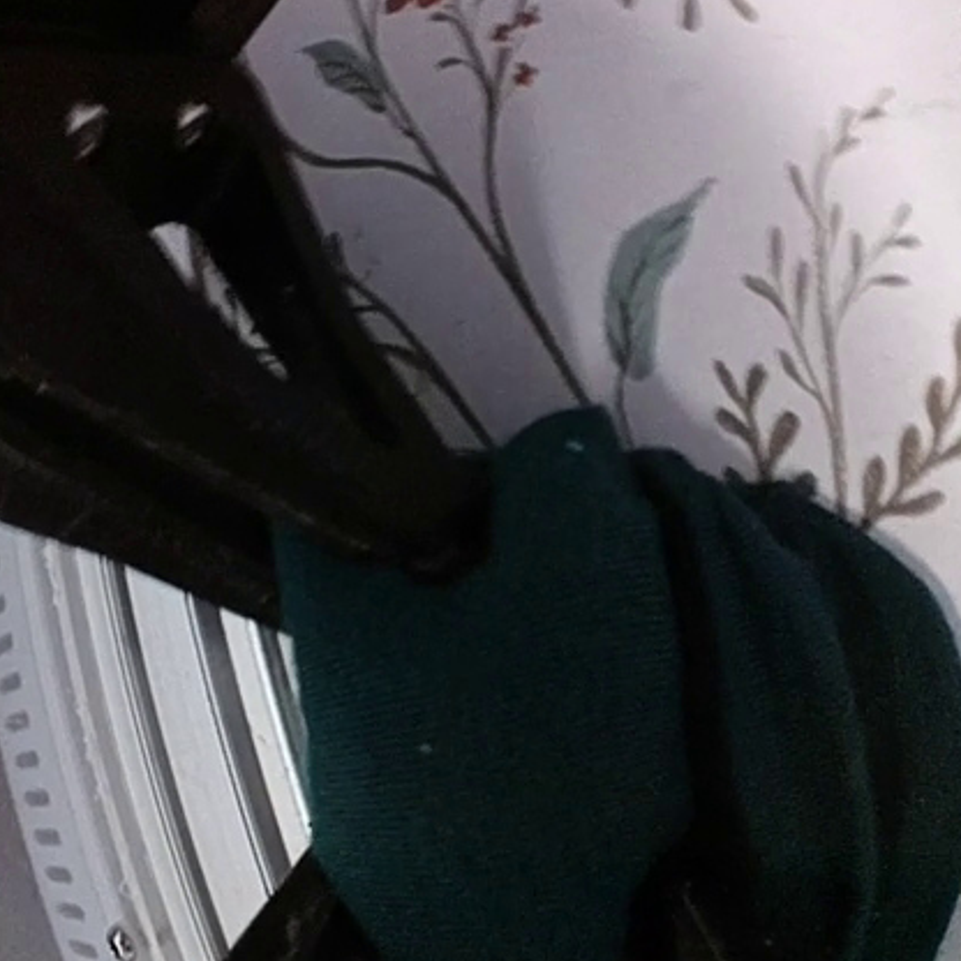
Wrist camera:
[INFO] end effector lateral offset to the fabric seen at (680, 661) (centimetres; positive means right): 1.8
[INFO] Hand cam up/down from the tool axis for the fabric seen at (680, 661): up
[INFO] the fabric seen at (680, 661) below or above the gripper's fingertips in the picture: above
